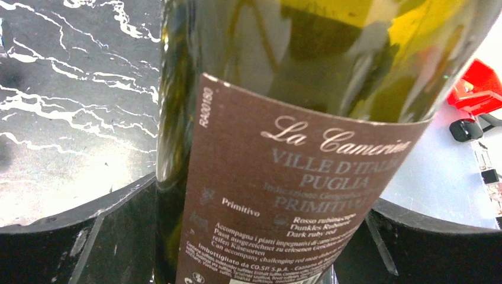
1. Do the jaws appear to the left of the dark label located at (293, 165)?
yep
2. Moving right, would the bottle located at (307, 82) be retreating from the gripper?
yep
